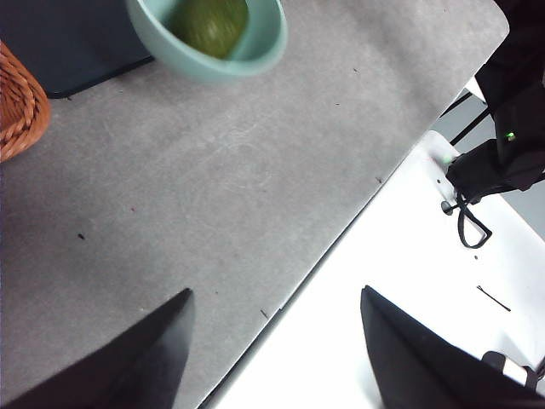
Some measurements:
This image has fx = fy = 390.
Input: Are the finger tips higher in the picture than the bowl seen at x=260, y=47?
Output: no
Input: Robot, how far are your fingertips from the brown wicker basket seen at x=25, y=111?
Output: approximately 22.4 centimeters
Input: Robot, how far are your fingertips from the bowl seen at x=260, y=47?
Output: approximately 29.5 centimeters
